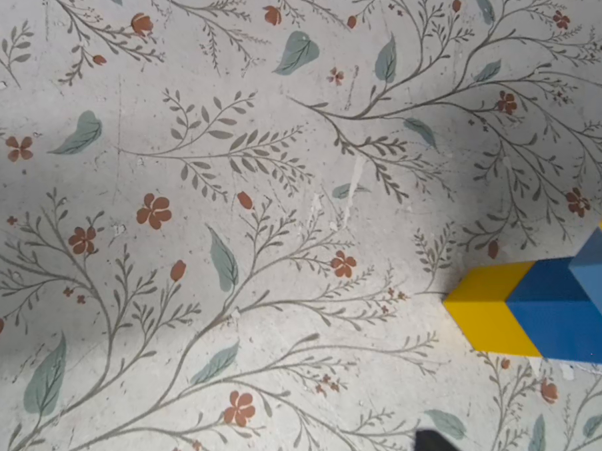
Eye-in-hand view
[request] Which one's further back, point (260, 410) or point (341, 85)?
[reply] The farther one is point (341, 85).
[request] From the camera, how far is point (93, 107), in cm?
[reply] It's about 20.0cm away.
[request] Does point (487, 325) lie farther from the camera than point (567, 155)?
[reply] No
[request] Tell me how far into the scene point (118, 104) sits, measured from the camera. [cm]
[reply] I'd estimate 20.6cm.
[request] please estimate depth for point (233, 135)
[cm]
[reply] It's 23.4cm away.
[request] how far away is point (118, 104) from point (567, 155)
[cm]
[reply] Roughly 29.6cm in a straight line.
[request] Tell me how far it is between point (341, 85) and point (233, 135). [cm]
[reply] Around 7.6cm.
